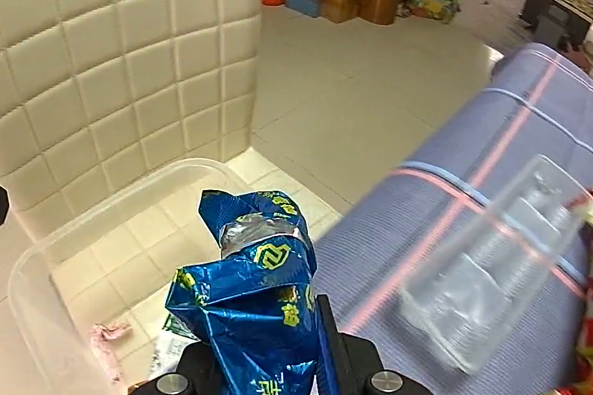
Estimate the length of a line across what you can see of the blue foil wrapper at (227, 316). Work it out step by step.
True span ≈ 3.6 cm
Edge pixels: (176, 316), (316, 316)
Apparent span = 316 - 176 = 140 px
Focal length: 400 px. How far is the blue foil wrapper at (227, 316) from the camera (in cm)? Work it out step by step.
Distance = focal length * true span / apparent span = 400 * 3.6 / 140 = 10.3 cm
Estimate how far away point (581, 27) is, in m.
2.075
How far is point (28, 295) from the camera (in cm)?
32.0
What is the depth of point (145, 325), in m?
0.457
